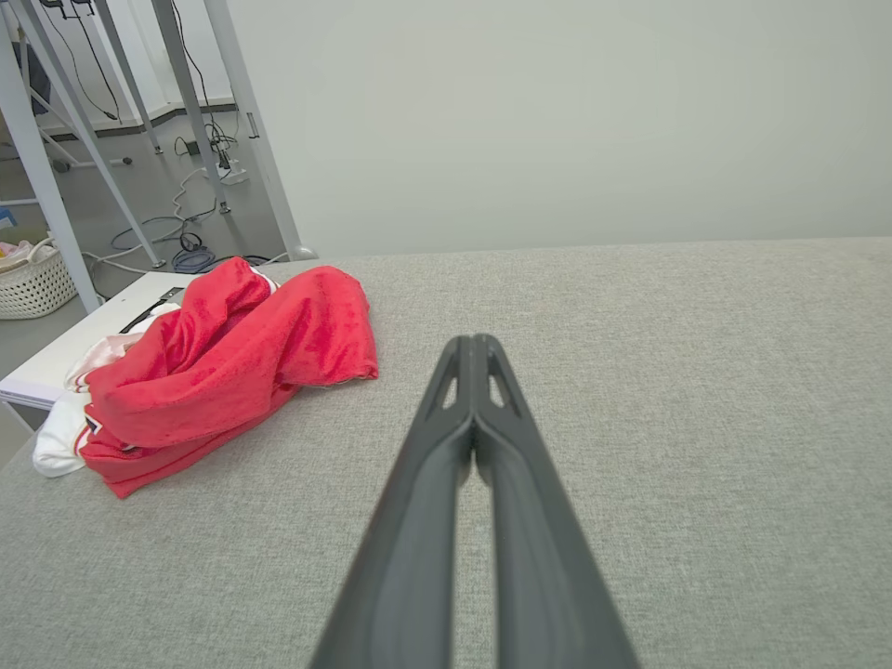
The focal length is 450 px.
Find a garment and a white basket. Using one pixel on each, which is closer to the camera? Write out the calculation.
Garment: at (254, 342), depth ≈ 26.6 cm
White basket: at (14, 294), depth ≈ 104.5 cm
Comparison: 26.6 < 104.5
Answer: garment
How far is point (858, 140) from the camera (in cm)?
58.0
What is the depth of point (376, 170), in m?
0.660
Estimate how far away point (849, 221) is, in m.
0.650
